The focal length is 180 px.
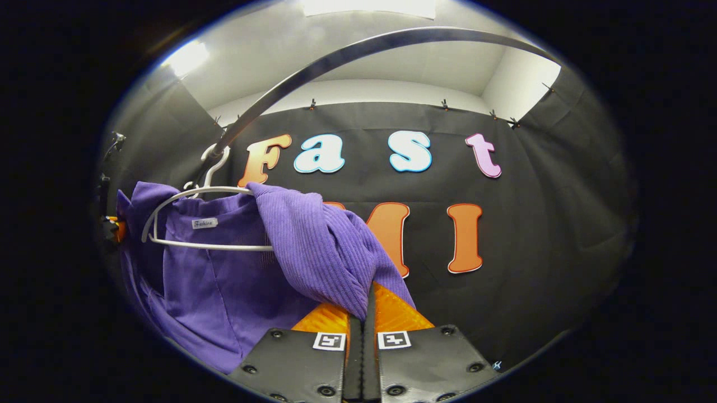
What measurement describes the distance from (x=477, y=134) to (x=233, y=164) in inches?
59.19

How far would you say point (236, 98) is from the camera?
1.397 meters

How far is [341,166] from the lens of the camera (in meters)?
0.810

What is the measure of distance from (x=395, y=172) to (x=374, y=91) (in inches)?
53.99

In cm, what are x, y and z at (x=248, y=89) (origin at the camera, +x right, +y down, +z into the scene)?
(-131.6, -155.8, 134.4)

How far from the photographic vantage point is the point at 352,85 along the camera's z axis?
5.041 ft

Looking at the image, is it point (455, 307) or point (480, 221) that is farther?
point (480, 221)

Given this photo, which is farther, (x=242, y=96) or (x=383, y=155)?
(x=242, y=96)

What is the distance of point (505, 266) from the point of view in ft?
1.918

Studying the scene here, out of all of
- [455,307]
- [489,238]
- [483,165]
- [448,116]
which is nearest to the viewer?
[455,307]

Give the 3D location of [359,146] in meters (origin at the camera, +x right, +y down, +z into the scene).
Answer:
(-0.002, -0.335, 0.843)

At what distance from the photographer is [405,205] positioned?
0.718 metres

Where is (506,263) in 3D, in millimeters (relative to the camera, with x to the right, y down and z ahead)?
(685, 307, 590)

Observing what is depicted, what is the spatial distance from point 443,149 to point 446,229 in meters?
0.466

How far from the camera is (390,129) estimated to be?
0.877 meters

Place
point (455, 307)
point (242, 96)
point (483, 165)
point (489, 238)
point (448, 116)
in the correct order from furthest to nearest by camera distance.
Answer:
point (242, 96) → point (448, 116) → point (483, 165) → point (489, 238) → point (455, 307)

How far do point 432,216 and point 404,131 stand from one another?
53.5 centimetres

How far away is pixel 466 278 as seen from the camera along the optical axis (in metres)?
0.591

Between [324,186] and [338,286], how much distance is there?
71.7cm

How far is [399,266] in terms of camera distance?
0.636 metres

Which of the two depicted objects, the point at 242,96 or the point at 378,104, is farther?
the point at 242,96

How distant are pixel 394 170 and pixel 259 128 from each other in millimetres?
942

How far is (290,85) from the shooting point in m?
0.127
